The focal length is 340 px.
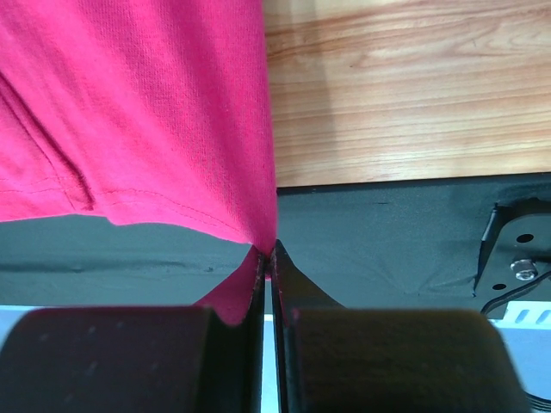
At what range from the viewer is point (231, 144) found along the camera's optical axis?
0.128 metres

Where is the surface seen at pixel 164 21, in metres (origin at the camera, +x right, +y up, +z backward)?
(-0.033, 0.057, -0.103)

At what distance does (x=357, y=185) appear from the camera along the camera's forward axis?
14.5cm

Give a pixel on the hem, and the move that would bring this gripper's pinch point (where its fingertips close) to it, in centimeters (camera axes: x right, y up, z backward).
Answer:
[172, 212], offset (-5.0, 1.7, -2.2)

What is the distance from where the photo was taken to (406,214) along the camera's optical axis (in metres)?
0.153

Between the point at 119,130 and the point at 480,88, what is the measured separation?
0.445 feet

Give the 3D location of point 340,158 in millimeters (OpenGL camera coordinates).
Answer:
(28, 19, -136)

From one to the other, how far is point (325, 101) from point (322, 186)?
42mm

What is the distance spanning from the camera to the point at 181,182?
14.9 centimetres

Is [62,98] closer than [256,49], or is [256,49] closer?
[256,49]

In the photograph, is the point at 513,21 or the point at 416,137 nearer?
the point at 513,21

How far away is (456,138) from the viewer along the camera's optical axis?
12.2cm

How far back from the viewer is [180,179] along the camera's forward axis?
14.7cm

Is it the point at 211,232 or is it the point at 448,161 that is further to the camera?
the point at 211,232

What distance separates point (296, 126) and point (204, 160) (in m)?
0.039

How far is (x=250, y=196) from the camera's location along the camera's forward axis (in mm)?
138

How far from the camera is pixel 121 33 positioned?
107 mm

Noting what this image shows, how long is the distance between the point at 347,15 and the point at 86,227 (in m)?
0.178
